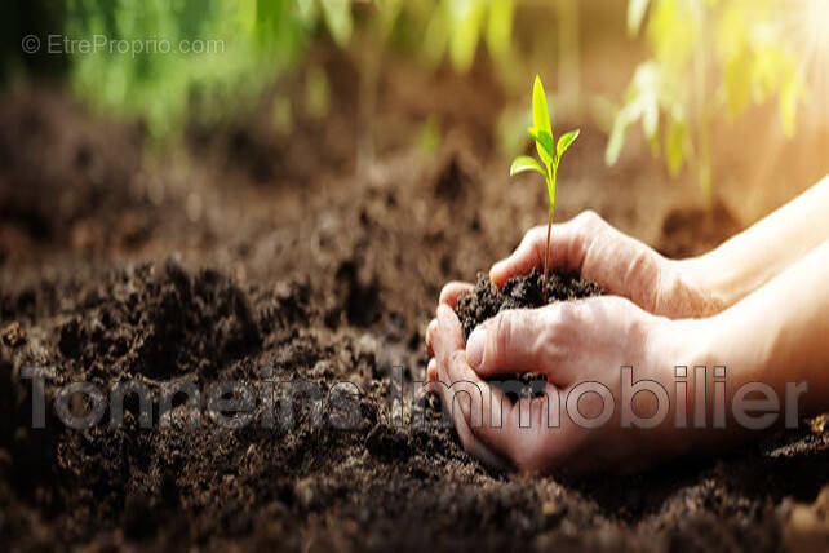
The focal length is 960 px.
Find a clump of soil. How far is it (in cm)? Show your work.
Pixel: (519, 295)
Opposite edges: (457, 308), (597, 284)
Size in the image = √((597 - 457)² + (308 - 284)²) = 142 px
Real size ≈ 8.2 cm
Distance from the camera = focal length · real size / size in the image = 960 · 8.2 / 142 = 55.4 cm
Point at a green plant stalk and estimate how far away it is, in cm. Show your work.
Pixel: (546, 160)
Opposite edges: (536, 75), (546, 300)
Size in the image = √((546 - 536)² + (300 - 75)²) = 225 px
Real size ≈ 12.1 cm
Distance from the camera = focal length · real size / size in the image = 960 · 12.1 / 225 = 51.6 cm
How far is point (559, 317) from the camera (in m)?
0.507
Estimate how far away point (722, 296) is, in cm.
57.0
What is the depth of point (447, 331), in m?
0.557
